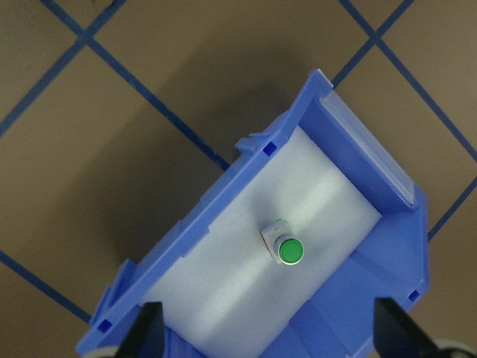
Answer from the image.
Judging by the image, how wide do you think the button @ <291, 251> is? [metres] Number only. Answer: 0.028
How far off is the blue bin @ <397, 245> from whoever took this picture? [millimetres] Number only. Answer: 385
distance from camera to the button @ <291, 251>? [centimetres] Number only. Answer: 38.1
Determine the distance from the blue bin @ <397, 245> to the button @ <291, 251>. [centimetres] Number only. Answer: 12.0
